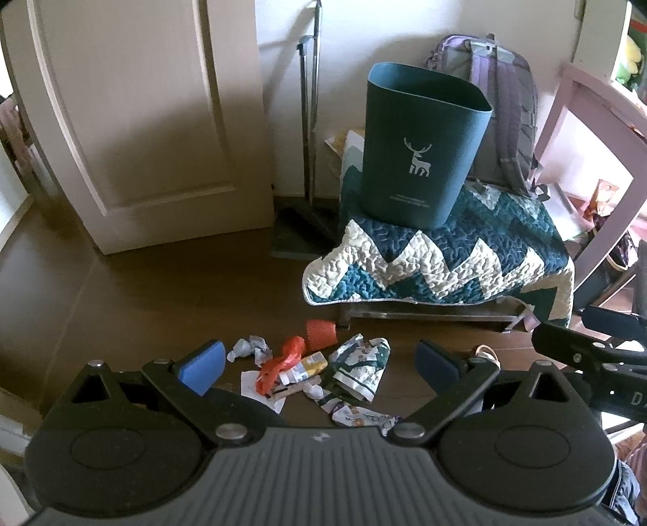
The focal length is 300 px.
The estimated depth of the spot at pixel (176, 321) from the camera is 87 centimeters.
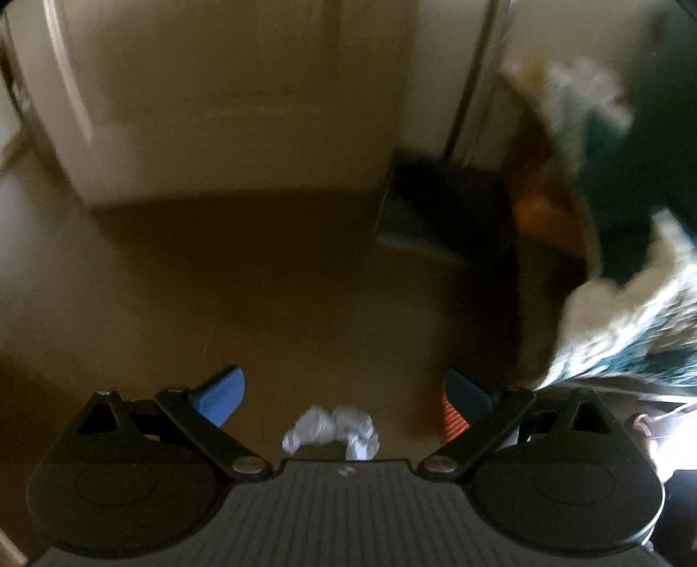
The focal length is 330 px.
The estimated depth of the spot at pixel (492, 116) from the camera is 54 centimeters.
